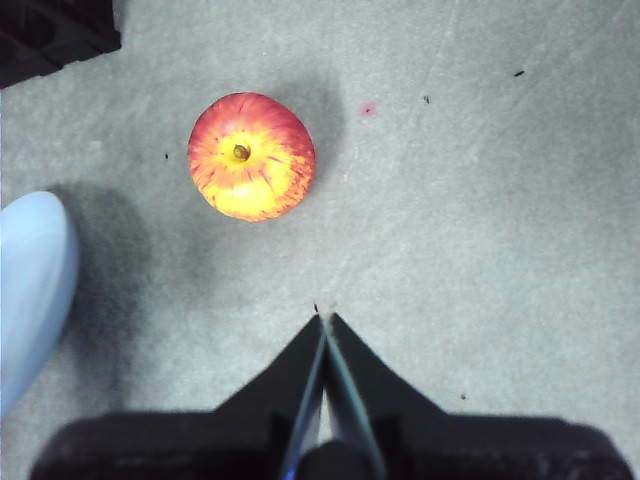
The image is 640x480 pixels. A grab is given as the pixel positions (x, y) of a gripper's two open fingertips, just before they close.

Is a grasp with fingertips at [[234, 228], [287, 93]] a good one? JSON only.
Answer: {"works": true}

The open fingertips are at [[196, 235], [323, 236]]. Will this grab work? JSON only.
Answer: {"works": false, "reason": "slips"}

